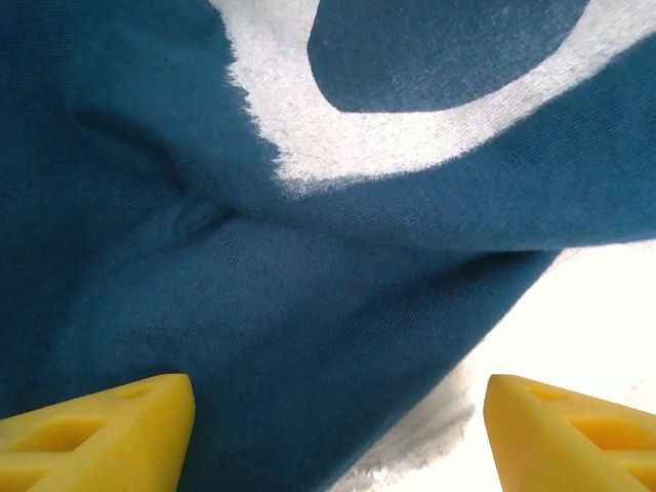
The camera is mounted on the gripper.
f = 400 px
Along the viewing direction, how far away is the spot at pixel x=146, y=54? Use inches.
4.1 inches
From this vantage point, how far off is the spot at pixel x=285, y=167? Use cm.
9.8 centimetres
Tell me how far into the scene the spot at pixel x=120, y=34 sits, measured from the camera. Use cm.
10.3 centimetres
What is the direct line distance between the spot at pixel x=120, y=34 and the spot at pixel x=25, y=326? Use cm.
7.9 centimetres
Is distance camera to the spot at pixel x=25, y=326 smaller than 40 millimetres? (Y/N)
N
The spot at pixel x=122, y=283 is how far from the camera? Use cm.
10.4 centimetres
